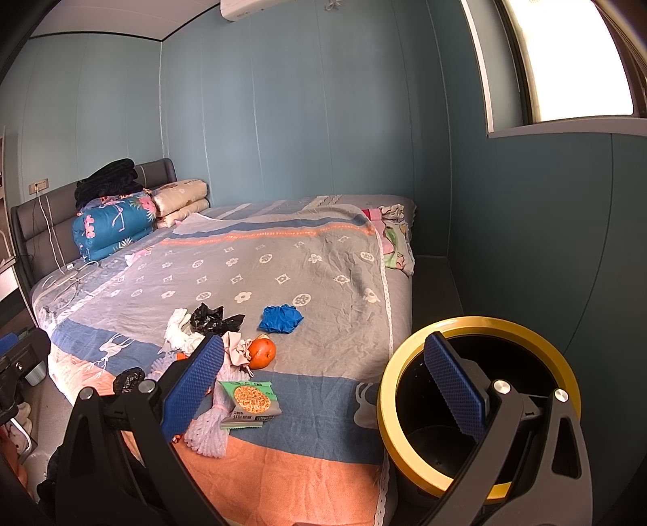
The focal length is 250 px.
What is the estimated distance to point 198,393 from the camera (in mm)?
82

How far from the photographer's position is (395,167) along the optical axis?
5.262 ft

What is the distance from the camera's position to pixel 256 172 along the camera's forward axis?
1932 millimetres

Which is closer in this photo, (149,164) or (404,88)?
(404,88)

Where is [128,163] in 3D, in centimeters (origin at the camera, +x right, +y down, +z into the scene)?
(-144.6, -72.4, 128.6)

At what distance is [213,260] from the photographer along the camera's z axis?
0.824m

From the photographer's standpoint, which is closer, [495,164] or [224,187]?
[495,164]

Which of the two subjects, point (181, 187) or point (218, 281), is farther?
point (181, 187)

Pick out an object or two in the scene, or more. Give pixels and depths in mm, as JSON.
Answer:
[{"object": "blue glove", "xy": [282, 318], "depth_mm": 458}, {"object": "bin", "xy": [414, 431], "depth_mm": 264}]

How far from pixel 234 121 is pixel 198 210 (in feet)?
2.785

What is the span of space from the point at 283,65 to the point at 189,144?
120.7 centimetres

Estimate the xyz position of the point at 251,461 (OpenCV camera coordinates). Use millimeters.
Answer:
(-88, 239, 218)

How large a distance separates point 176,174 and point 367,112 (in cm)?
201.1

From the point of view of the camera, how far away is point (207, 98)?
5.759 ft

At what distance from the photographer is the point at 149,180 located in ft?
6.286

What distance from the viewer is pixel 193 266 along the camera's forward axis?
0.799 metres

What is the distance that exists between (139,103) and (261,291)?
2721 mm

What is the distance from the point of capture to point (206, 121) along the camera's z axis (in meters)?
1.857
